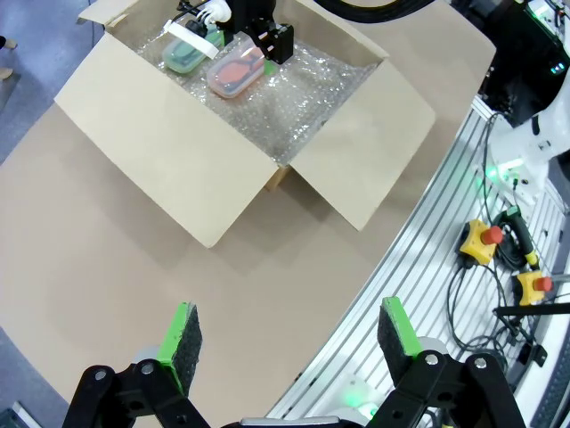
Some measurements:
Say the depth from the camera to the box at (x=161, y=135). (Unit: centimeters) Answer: I'd say 37.4 cm.
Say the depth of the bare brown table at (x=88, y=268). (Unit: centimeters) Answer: I'd say 40.3 cm.
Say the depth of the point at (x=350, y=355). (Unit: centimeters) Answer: I'd say 58.6 cm.
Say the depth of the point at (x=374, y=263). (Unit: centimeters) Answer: I'd say 48.1 cm.
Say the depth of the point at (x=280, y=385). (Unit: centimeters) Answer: I'd say 42.0 cm.
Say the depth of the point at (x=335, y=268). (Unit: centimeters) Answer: I'd say 46.9 cm.
